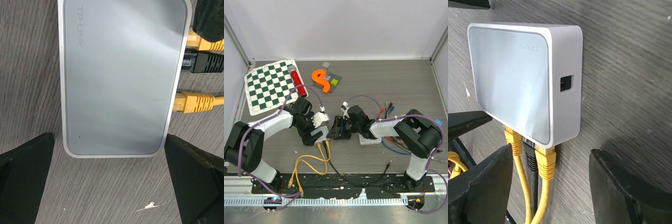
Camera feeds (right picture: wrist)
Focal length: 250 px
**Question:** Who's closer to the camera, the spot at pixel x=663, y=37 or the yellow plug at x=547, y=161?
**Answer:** The spot at pixel x=663, y=37 is in front.

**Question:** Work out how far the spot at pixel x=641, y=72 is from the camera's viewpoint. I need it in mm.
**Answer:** Looks like 115 mm.

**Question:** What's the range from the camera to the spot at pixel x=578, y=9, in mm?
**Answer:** It's 134 mm away.

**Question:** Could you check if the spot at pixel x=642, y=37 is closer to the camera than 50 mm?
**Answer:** No.

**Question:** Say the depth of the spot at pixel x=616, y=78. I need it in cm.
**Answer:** 12.6 cm, roughly.

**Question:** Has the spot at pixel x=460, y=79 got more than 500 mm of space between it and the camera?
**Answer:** No.

